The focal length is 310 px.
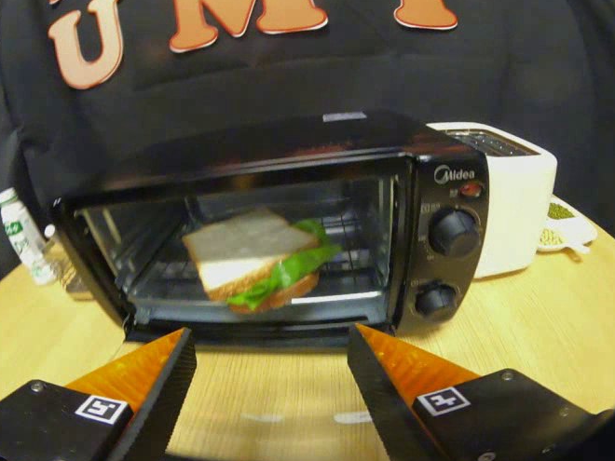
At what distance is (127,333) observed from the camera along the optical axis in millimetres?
239

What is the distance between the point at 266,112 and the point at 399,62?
1.004ft

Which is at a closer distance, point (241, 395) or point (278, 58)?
point (241, 395)

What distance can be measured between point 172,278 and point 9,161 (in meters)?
0.87

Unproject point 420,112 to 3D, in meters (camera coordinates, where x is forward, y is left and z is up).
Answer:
(0.568, -0.247, 0.277)

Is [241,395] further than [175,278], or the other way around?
[175,278]

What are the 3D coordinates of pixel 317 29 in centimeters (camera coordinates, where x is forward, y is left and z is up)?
(48.1, -3.6, 45.4)

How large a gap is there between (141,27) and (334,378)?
808mm

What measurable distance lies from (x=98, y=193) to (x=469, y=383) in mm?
232

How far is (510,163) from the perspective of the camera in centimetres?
25.0

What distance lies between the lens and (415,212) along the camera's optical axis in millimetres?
175

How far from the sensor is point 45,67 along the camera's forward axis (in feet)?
1.60

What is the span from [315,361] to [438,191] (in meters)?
0.18

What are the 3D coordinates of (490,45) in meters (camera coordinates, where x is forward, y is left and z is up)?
(0.464, -0.438, 0.453)

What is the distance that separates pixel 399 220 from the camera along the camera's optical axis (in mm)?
182

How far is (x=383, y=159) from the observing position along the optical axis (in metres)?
0.16

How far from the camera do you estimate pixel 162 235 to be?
12.10 inches

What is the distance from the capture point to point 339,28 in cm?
47.9

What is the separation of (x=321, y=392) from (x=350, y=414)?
3.3cm

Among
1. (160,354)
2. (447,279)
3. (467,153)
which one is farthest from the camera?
(447,279)

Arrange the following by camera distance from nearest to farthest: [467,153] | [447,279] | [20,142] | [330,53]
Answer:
[467,153] < [447,279] < [330,53] < [20,142]

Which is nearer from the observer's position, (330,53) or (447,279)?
(447,279)

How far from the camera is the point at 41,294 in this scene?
1.089ft
